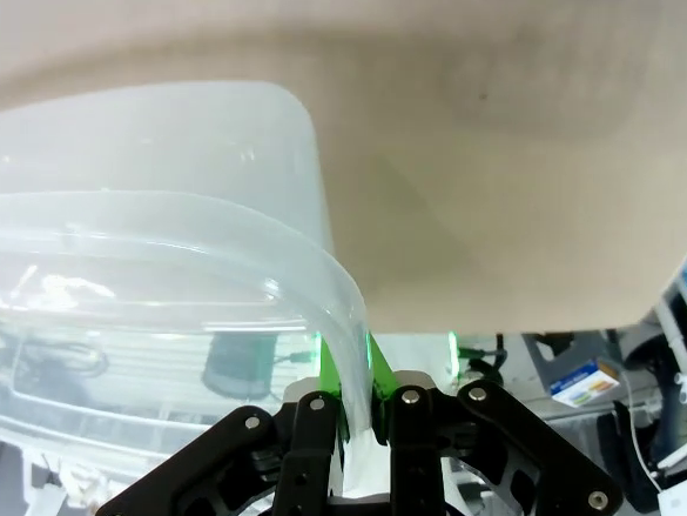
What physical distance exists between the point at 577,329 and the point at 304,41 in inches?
10.95

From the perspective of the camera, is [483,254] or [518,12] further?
[483,254]

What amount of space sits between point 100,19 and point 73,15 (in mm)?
15

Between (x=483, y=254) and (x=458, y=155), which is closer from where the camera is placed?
(x=458, y=155)

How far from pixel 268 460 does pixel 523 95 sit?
170 mm

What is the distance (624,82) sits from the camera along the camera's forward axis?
0.15 metres

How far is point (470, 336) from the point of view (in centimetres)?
29.7

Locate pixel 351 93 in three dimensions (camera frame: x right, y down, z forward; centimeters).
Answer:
(0.4, -6.9, 17.0)

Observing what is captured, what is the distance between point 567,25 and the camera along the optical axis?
14.0cm

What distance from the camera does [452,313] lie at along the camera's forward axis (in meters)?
0.28

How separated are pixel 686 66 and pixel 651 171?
0.211 feet

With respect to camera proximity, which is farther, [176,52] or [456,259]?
[456,259]

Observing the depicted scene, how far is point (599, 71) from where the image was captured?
0.15 m

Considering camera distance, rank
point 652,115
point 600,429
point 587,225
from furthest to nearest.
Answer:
point 600,429
point 587,225
point 652,115

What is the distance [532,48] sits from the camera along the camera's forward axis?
0.15 metres

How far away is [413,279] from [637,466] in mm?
2369

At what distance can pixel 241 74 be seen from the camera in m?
0.16

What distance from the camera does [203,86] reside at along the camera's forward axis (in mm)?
163

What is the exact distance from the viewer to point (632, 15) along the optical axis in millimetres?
131

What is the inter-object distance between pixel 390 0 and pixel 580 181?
133 millimetres

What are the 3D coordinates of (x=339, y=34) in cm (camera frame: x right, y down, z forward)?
(-0.1, -8.7, 15.1)

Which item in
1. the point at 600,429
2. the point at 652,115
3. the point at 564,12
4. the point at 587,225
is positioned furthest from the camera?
the point at 600,429

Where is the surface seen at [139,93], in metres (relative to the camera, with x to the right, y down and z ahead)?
(-0.090, -0.073, 0.164)
